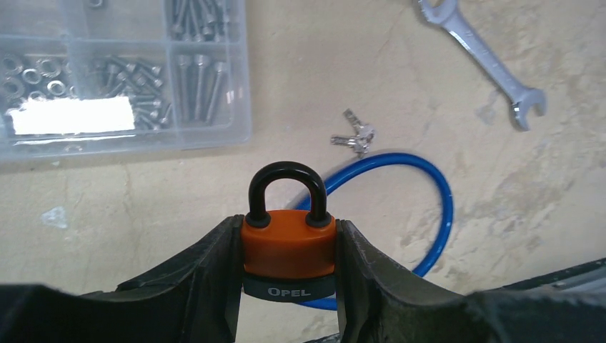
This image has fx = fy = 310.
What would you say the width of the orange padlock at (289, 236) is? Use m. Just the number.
0.039
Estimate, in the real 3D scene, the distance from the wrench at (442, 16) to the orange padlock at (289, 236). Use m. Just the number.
0.271
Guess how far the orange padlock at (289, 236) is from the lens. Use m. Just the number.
0.123
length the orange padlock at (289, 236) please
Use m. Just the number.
0.060
